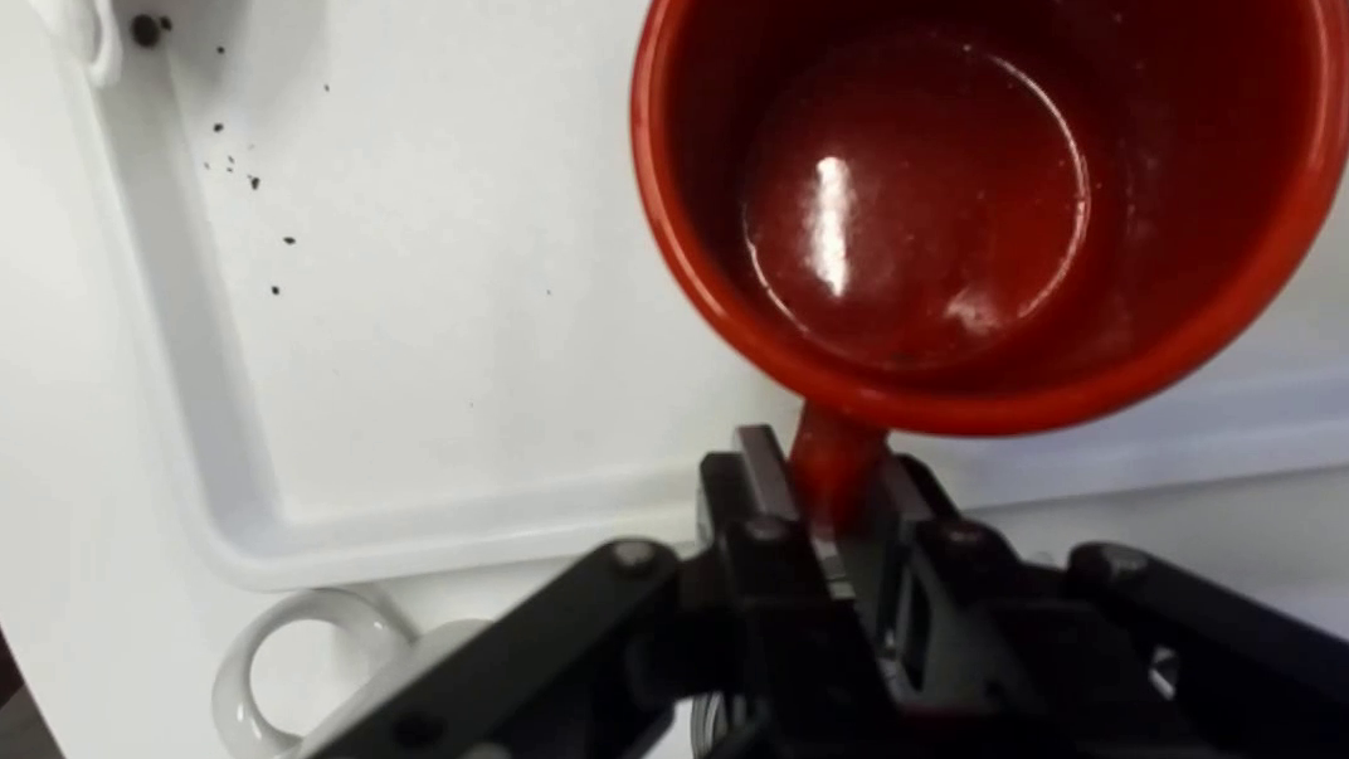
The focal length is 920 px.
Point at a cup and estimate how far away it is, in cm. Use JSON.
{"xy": [992, 203], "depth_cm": 17.2}
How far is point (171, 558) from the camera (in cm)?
36.6
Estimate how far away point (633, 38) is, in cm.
27.4
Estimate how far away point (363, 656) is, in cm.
34.5
